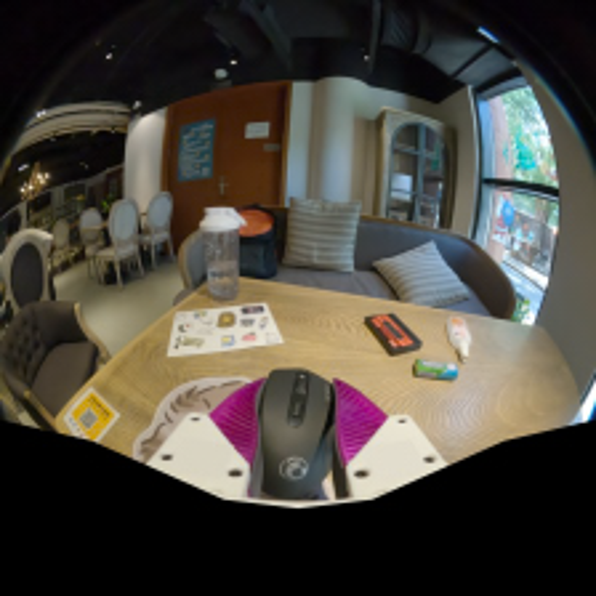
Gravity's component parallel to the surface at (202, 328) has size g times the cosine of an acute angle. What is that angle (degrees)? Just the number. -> 89
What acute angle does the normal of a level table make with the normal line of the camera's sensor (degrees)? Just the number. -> 62
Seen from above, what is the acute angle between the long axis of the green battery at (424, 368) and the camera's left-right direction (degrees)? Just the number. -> 15
